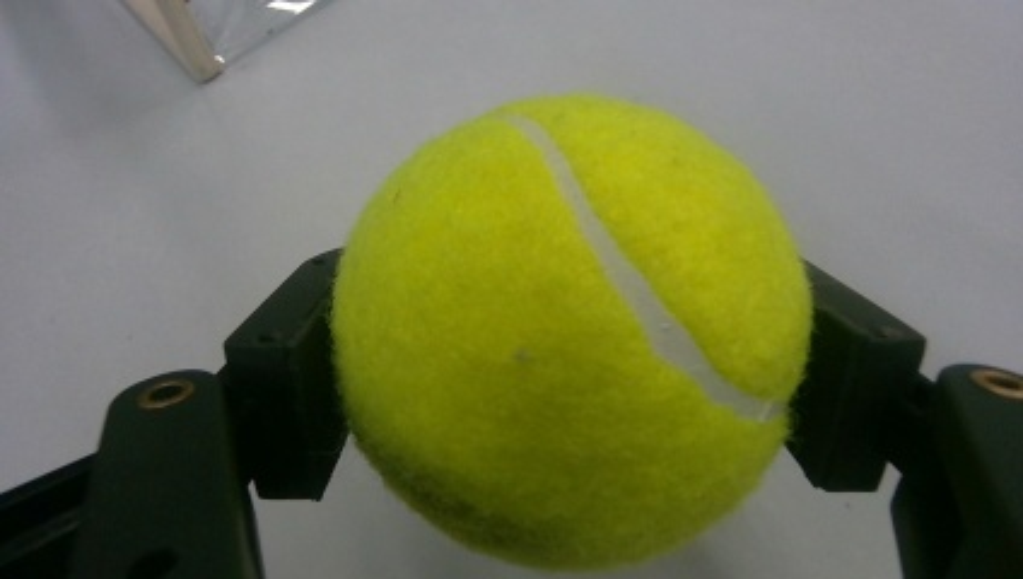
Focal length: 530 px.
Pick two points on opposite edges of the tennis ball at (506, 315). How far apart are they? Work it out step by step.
Real span ≈ 6.2 cm
Edge pixels: (341, 273), (792, 389)
Span in the image = √((792 - 341)² + (389 - 273)²) = 466 px
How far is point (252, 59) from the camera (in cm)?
21.1
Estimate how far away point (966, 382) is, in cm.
6.6
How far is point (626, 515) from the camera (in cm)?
6.2
